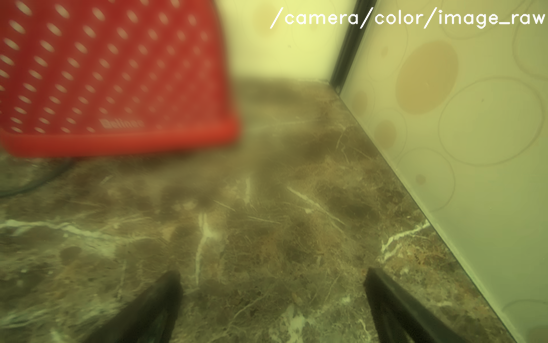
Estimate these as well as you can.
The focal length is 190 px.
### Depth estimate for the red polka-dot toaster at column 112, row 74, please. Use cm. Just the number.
18.7

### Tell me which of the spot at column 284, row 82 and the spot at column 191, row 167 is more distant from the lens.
spot at column 284, row 82

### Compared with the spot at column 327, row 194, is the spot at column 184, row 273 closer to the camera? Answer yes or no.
yes

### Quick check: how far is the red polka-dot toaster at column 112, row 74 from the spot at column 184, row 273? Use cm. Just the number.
19.4

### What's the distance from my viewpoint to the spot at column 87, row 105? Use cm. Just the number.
20.1

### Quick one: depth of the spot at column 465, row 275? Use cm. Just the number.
21.5

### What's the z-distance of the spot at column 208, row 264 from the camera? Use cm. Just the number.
19.1

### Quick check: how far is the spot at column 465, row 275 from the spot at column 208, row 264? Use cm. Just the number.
28.3

